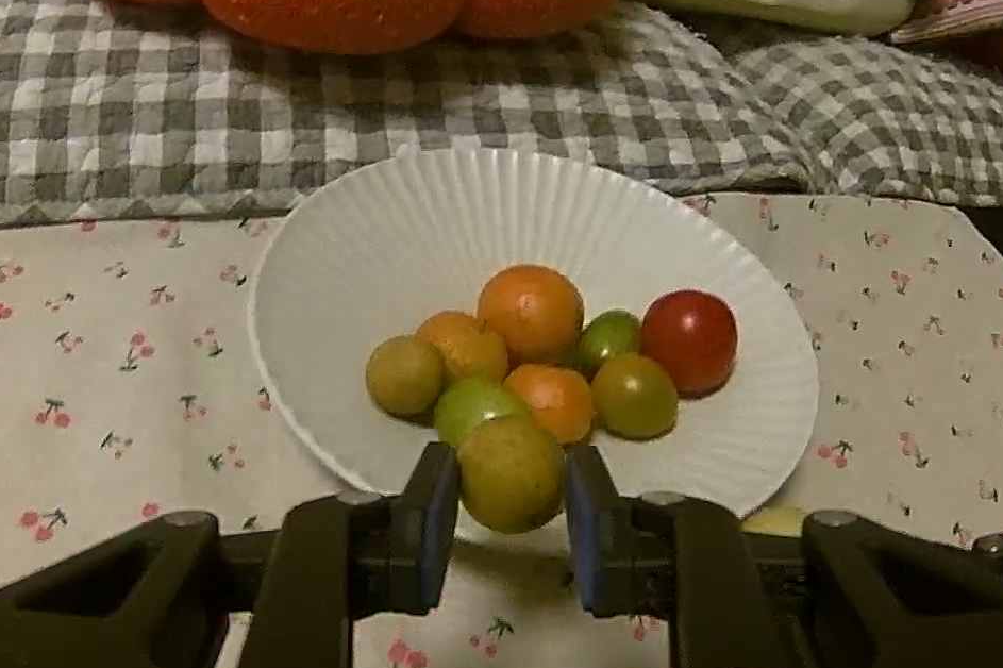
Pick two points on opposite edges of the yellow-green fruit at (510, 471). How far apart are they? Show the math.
True span ≈ 2.3 cm
Endpoints: (510, 417), (510, 533)
Span in the image = 533 - 417 = 116 px
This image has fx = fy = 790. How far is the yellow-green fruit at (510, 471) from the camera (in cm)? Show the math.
Distance = focal length · true span / span in the image = 790 · 2.3 / 116 = 15.7 cm
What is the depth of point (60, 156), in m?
0.322
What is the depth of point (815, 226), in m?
0.426
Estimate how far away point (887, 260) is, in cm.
42.6
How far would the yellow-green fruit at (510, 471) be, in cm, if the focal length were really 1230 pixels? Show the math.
Distance = focal length · true span / span in the image = 1230 · 2.3 / 116 = 24.4 cm
